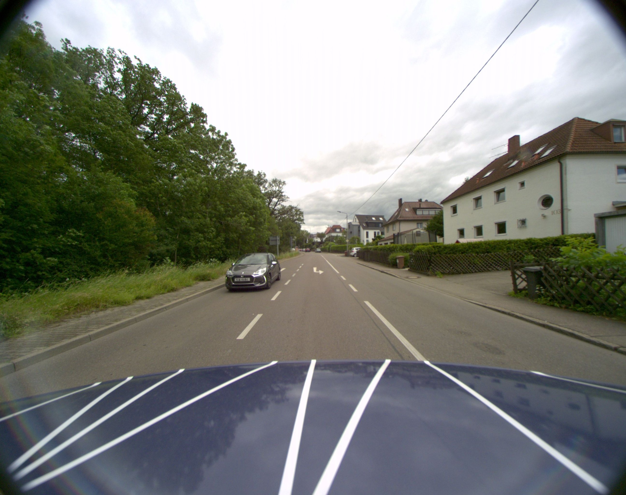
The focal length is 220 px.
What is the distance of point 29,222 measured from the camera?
8.20 metres

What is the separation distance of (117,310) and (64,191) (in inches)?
357

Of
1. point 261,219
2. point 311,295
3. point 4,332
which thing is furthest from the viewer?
point 261,219

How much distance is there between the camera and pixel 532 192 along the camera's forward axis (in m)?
16.2

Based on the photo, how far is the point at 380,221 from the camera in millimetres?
78110

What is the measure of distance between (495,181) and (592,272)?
18352 millimetres

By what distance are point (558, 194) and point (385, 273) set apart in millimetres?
12637

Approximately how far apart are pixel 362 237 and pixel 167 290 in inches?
2867

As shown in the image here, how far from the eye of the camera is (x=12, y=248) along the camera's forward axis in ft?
26.6

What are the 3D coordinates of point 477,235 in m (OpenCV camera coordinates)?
(16.25, -1.40, 21.88)

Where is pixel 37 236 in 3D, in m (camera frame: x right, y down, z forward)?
(-10.56, -0.50, 8.38)

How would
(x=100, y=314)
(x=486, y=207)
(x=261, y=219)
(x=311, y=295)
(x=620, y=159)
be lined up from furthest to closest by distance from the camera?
(x=261, y=219) → (x=486, y=207) → (x=620, y=159) → (x=311, y=295) → (x=100, y=314)

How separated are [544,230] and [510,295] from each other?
1307 centimetres

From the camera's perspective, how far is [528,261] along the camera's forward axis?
36.4 feet

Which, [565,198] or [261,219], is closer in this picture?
[565,198]

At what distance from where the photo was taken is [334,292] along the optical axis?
27.4 ft

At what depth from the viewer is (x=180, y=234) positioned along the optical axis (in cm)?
1884

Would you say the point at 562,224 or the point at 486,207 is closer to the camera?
the point at 562,224

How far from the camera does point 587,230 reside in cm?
1392

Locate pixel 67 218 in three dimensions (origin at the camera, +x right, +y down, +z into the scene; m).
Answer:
(-11.53, -1.45, 10.27)

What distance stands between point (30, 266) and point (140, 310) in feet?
24.0

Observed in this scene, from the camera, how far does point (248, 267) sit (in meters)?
8.91
